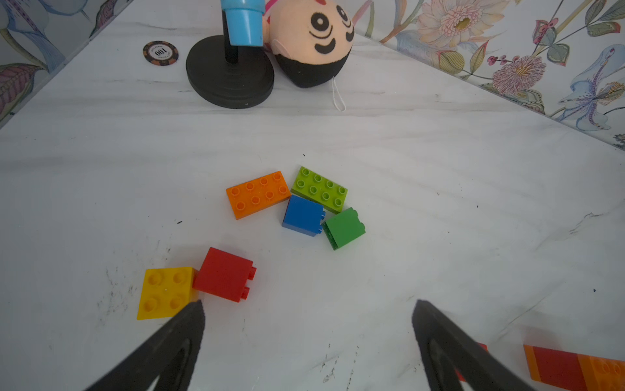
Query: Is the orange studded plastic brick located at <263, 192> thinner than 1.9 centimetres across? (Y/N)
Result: N
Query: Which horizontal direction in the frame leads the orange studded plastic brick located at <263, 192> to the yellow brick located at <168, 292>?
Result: left
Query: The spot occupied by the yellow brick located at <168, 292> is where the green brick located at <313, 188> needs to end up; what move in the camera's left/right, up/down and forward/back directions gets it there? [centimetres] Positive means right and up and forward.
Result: [-10.7, -7.2, -9.4]
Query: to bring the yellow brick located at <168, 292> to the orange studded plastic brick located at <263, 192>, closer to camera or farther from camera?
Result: farther
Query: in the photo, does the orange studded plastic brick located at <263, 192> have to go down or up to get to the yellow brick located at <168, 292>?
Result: down
